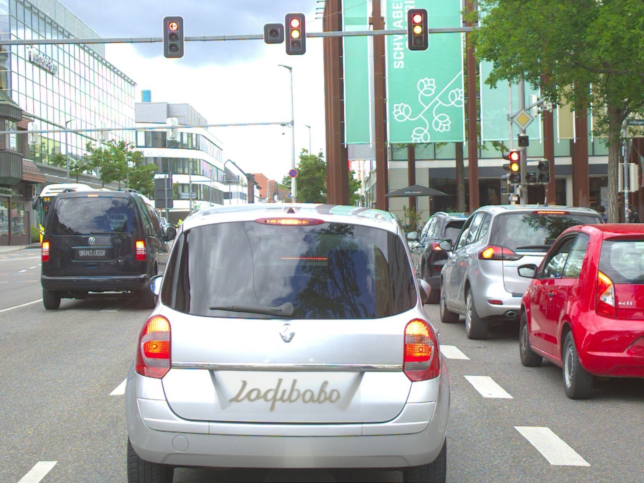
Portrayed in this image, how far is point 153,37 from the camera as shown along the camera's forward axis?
34.7m

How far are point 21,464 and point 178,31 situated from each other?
27.2 m

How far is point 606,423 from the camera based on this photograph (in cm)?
1031

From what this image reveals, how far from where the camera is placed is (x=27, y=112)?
74.4 meters

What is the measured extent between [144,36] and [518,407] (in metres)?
25.4

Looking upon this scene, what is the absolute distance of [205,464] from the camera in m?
6.74

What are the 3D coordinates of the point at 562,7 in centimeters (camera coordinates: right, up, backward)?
(499, 483, -2858)

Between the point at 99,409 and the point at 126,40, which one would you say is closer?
the point at 99,409

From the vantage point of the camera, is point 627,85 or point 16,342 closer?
point 16,342

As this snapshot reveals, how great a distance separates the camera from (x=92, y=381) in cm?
1237

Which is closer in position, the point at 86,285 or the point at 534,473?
the point at 534,473

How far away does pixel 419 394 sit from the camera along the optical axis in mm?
6745

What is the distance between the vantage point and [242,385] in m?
6.74

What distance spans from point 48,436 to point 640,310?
4791 mm

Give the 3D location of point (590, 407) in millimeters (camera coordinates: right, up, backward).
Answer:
(2168, -1330, -11125)

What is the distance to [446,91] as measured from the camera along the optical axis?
64.8 m

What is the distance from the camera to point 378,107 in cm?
6480

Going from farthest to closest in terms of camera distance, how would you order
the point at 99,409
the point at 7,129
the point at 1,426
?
1. the point at 7,129
2. the point at 99,409
3. the point at 1,426

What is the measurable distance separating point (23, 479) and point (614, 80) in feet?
67.0

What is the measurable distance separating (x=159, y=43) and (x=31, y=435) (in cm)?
2641

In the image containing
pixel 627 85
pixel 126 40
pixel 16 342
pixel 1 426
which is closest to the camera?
pixel 1 426

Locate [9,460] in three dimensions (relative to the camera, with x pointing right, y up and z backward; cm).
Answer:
(-190, -133, -841)

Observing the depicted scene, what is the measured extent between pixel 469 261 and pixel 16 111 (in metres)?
57.5
